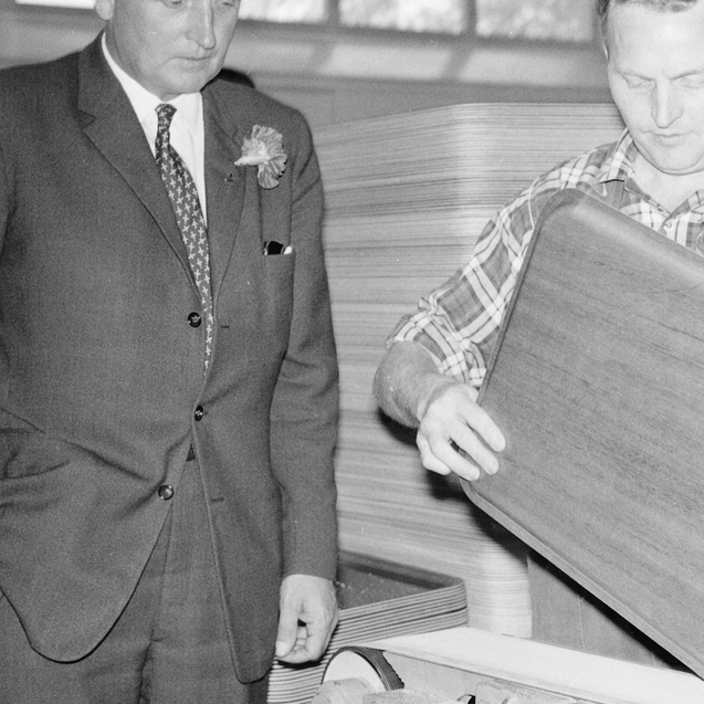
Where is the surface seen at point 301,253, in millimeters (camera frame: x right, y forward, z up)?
(-68, 2079, 131)

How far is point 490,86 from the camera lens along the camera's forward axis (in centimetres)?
901

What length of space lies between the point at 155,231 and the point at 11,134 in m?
0.21

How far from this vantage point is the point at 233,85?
6.92 feet

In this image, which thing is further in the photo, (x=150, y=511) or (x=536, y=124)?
(x=536, y=124)

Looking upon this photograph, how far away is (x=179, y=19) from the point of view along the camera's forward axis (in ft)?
6.26

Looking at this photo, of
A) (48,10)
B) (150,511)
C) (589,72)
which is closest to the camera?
(150,511)

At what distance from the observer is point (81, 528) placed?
187 cm

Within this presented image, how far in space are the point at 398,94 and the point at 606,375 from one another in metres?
7.19

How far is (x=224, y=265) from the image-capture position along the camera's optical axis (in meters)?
1.96

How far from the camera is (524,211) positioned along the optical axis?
1.99 meters

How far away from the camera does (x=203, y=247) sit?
198cm

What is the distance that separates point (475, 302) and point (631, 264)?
47cm

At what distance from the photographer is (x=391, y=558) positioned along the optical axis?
2711 mm

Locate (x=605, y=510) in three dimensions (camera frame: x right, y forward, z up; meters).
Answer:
(0.26, 1.60, -0.16)

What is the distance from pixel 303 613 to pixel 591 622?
1.26ft

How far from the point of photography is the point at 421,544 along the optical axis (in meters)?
2.65

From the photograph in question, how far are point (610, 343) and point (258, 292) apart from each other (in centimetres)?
55

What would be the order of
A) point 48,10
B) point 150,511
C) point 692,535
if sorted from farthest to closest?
point 48,10 → point 150,511 → point 692,535

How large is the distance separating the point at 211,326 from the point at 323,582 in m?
0.40

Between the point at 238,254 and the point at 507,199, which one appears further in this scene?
the point at 507,199

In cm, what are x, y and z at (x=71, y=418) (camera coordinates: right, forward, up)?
(-33, 188, -8)
